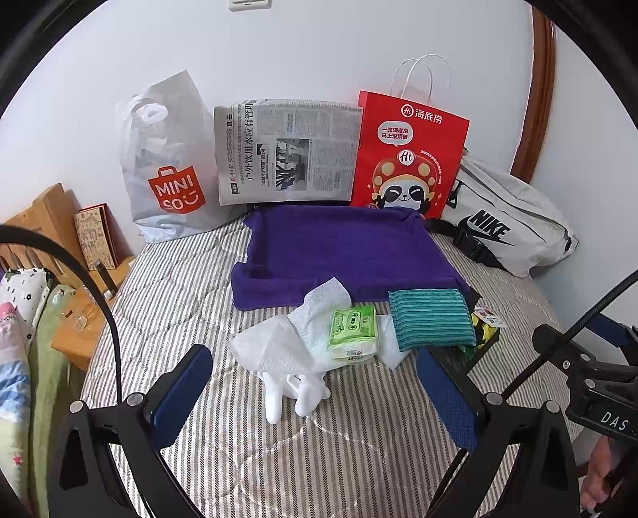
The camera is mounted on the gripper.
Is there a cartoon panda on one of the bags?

Yes, on the red one.

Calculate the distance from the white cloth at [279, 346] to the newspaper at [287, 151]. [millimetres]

352 mm

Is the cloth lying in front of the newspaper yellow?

No, the cloth in front of the newspaper is purple.

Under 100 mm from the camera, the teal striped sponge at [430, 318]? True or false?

false

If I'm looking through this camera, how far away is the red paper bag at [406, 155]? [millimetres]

427 mm

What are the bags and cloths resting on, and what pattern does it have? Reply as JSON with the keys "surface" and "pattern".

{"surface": "mattress", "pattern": "stripes"}

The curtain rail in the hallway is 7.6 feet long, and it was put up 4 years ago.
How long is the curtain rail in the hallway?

The curtain rail in the hallway is 7.6 feet long.

